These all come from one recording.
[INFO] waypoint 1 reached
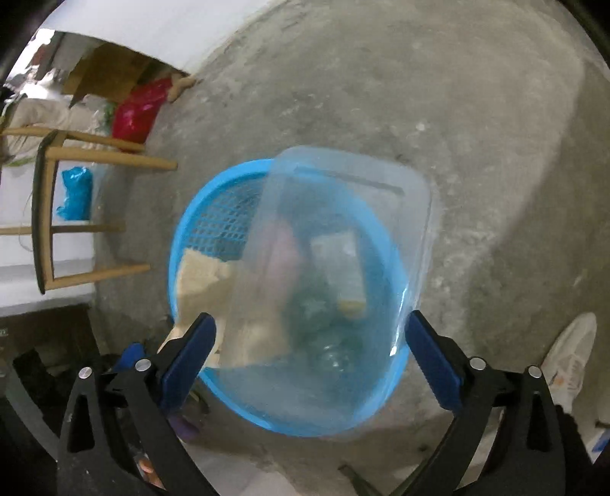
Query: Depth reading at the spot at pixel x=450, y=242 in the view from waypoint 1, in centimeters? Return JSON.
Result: {"answer_cm": 27.2}
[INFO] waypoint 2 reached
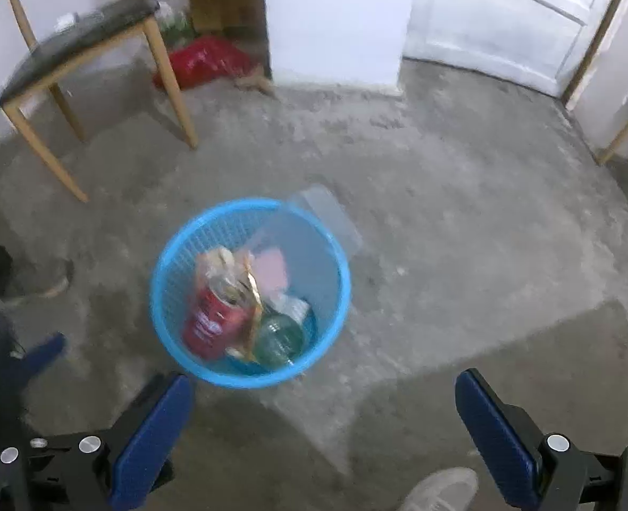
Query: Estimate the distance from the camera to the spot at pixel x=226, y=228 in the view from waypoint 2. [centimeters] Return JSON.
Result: {"answer_cm": 45.0}
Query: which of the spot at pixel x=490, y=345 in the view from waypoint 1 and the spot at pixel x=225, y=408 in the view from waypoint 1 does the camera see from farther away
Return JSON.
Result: {"answer": "spot at pixel x=225, y=408 in the view from waypoint 1"}
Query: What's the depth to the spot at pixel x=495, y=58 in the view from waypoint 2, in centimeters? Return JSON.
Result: {"answer_cm": 92.6}
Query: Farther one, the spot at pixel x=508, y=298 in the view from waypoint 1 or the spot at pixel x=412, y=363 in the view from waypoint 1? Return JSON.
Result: {"answer": "spot at pixel x=412, y=363 in the view from waypoint 1"}
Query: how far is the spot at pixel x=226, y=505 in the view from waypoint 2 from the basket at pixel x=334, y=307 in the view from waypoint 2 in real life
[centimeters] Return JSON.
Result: {"answer_cm": 38.8}
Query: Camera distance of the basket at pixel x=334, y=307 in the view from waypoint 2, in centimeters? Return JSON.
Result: {"answer_cm": 37.3}
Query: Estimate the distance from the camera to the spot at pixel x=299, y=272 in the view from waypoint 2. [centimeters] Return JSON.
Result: {"answer_cm": 40.8}
